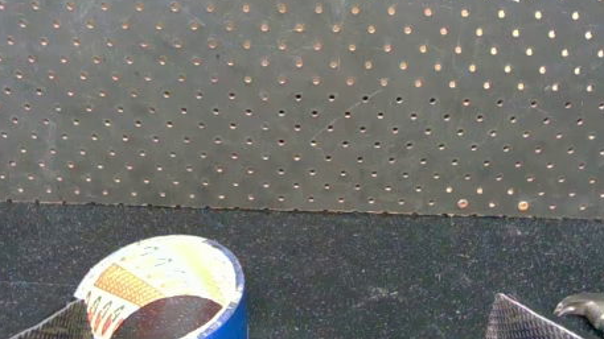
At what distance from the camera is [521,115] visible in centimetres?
34.6

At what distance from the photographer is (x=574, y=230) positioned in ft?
1.214

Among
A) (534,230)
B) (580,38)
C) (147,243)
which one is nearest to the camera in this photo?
(147,243)

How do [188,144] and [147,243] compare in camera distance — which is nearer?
[147,243]

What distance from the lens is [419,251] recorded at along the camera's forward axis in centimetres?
34.2

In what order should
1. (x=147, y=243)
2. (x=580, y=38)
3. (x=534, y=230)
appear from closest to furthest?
(x=147, y=243), (x=580, y=38), (x=534, y=230)

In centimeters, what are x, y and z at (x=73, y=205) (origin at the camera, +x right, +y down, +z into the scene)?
(-20.0, 3.1, 37.2)

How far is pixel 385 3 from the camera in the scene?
30.9 cm

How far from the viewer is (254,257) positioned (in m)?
0.329

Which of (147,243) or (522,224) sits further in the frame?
(522,224)

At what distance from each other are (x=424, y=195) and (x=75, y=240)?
0.948ft

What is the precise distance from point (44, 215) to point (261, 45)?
8.95 inches

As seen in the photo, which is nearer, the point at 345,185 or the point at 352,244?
the point at 352,244

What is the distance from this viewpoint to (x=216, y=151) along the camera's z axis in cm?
37.1

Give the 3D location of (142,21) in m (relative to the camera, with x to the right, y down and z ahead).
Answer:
(-0.119, -0.110, 0.318)

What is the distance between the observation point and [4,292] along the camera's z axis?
0.931 feet

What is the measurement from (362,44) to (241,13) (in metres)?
0.092

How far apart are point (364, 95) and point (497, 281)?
6.73 inches

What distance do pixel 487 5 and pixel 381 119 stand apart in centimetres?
11.0

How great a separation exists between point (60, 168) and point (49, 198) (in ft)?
0.112

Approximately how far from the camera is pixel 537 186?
376mm

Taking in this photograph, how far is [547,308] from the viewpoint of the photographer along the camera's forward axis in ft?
0.979

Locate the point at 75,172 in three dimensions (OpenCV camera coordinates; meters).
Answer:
(-0.205, 0.002, 0.386)
